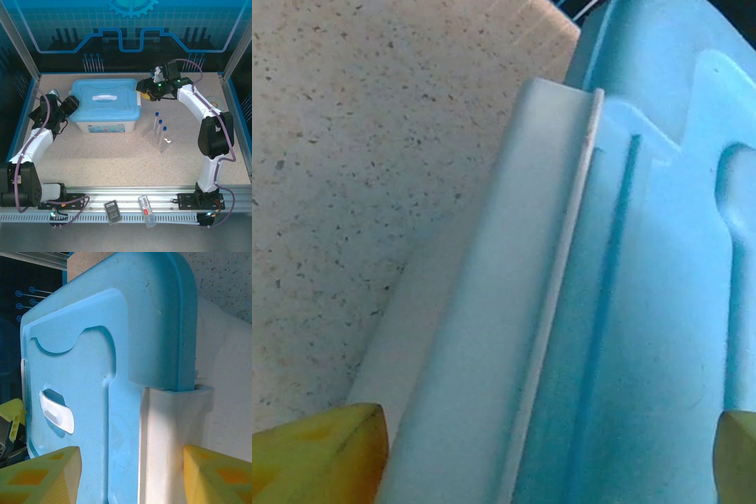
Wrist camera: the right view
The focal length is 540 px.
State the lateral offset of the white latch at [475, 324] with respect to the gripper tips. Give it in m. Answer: 0.012 meters to the left
